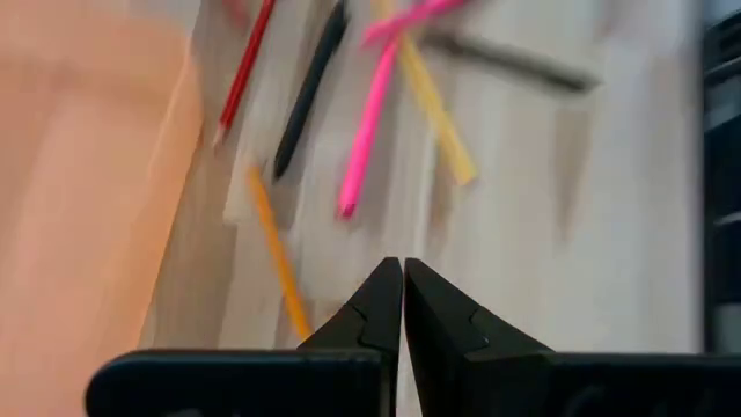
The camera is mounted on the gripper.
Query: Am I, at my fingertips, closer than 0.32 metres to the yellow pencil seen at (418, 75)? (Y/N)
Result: Y
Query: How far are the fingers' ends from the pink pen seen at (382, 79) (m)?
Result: 0.195
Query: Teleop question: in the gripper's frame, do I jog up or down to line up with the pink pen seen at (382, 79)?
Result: up
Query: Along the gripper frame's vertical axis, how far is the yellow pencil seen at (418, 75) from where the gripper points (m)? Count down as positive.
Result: -0.055
